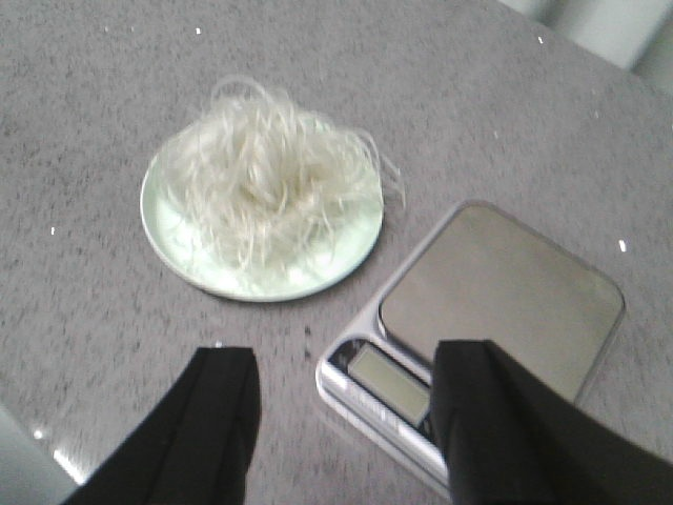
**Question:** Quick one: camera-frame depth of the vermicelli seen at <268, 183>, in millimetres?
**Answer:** 355 mm

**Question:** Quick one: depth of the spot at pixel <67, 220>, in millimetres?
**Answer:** 392 mm

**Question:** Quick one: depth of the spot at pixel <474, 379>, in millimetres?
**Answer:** 99 mm

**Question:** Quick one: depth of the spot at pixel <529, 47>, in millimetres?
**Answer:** 589 mm

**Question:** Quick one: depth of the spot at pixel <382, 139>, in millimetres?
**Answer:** 481 mm

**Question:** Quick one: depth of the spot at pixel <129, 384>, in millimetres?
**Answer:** 333 mm

